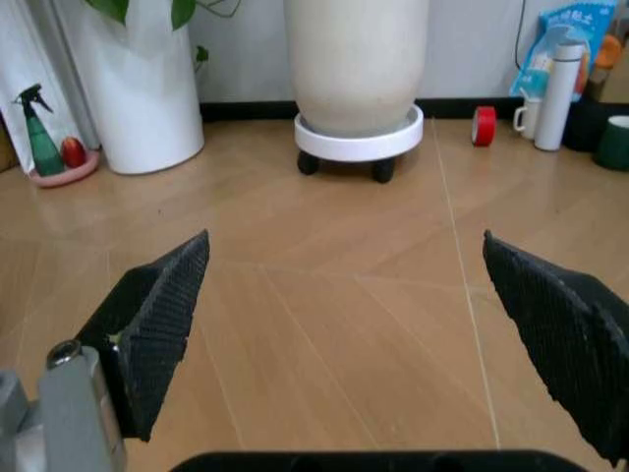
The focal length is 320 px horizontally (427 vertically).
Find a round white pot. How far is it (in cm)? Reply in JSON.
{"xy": [357, 51], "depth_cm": 74.7}
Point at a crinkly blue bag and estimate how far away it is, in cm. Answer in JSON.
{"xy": [555, 29], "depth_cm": 100.3}
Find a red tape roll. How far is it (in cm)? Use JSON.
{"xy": [484, 127], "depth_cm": 99.5}
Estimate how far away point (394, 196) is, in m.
0.842
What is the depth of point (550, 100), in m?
0.923
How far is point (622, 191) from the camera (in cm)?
78.3
